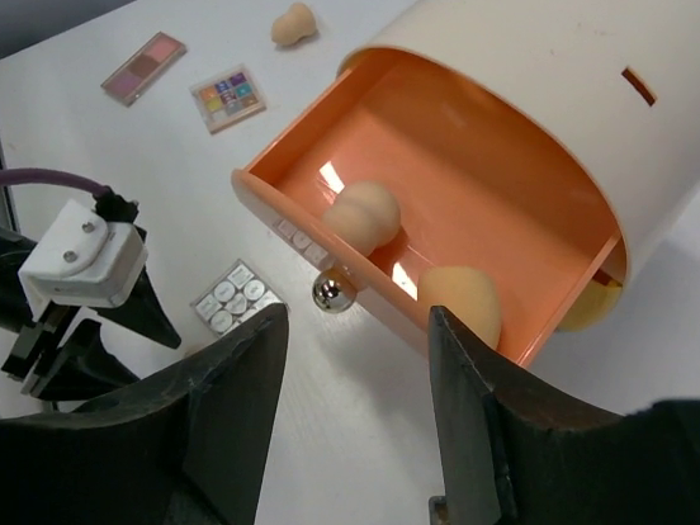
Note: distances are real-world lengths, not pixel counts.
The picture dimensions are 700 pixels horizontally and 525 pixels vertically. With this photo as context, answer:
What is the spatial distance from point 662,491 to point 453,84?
1.026 ft

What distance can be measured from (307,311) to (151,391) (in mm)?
381

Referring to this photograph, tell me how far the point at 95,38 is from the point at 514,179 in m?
0.62

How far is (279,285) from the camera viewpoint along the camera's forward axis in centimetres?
48.0

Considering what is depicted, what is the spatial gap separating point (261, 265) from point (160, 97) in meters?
0.27

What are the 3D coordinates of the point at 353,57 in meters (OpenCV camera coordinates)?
(0.002, -0.123, 0.296)

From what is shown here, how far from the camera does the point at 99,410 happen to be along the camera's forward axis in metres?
0.07

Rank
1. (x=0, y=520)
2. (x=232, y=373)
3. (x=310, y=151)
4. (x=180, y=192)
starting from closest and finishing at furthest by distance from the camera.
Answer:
(x=0, y=520) < (x=232, y=373) < (x=310, y=151) < (x=180, y=192)

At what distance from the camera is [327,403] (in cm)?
42.9

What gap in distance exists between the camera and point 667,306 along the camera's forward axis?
41.8 centimetres

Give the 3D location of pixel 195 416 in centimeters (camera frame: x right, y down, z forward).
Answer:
(-2.4, 2.4, 7.9)

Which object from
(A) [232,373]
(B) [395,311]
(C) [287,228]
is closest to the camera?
(A) [232,373]

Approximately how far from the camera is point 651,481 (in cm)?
3.5

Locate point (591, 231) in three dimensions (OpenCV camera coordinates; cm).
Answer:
(13.3, -1.7, 26.6)

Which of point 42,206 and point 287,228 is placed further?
point 42,206

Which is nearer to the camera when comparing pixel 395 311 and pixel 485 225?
pixel 395 311

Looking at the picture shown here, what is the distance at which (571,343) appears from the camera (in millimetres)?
418

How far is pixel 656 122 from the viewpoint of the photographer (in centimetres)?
23.2

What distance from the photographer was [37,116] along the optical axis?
0.62m

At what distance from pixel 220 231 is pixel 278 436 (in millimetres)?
213

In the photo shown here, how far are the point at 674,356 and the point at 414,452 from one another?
0.23 metres

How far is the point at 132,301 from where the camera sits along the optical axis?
1.210 ft

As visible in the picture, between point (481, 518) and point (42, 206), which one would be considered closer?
point (481, 518)
